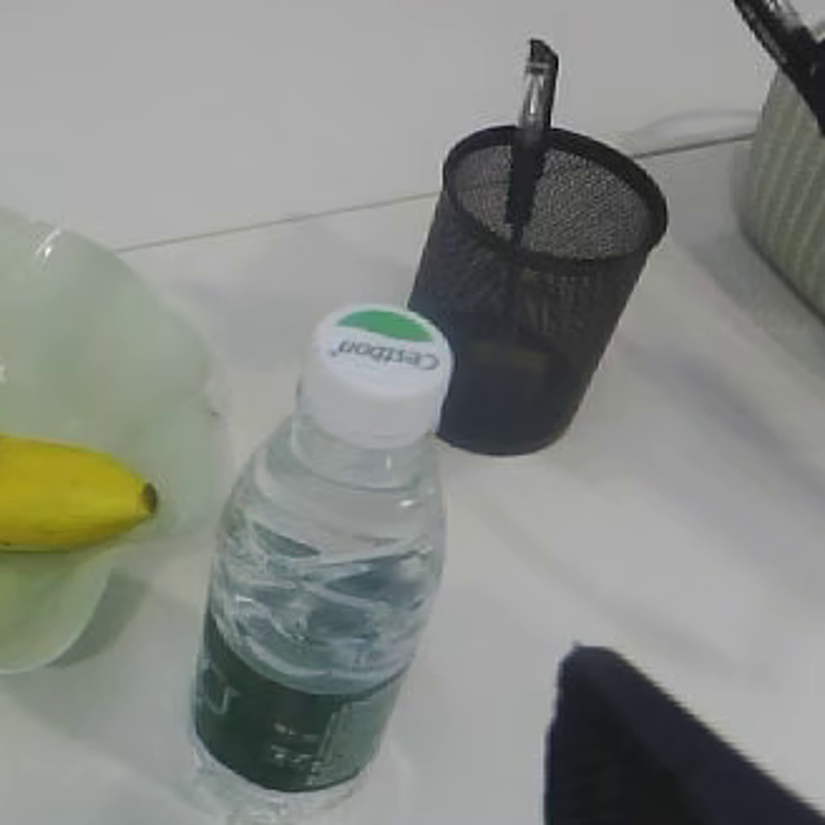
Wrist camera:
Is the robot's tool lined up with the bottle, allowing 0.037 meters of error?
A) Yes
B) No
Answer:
B) No
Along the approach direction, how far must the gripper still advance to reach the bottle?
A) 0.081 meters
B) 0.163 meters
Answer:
B) 0.163 meters
